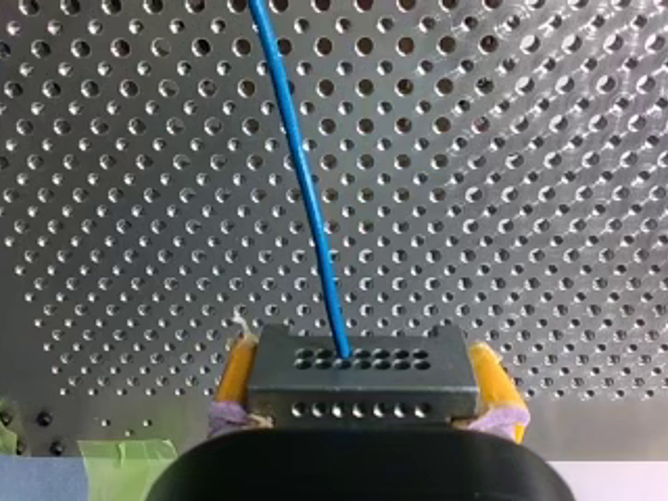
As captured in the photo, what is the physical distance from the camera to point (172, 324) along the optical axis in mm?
397

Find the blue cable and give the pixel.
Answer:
[301,178]

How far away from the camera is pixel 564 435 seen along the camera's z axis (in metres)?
0.427

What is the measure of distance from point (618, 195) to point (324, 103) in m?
0.166

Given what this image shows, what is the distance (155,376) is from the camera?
0.419 m

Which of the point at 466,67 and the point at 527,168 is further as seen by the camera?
the point at 527,168

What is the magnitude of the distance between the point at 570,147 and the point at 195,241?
8.32 inches

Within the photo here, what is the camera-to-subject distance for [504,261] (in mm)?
359

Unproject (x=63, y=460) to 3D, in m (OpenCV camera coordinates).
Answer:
(-0.198, 0.154, 0.466)

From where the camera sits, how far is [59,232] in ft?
1.199

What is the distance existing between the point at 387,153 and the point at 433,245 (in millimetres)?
62

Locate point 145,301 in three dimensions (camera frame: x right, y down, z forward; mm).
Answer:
(-115, 31, 389)

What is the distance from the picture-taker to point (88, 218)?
360 millimetres

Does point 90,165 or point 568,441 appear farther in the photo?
point 568,441

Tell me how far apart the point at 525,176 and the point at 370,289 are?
0.358ft

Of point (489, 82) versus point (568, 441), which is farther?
point (568, 441)

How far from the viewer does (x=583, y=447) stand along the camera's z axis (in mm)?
432

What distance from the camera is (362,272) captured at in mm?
367

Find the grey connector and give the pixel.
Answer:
(362,368)
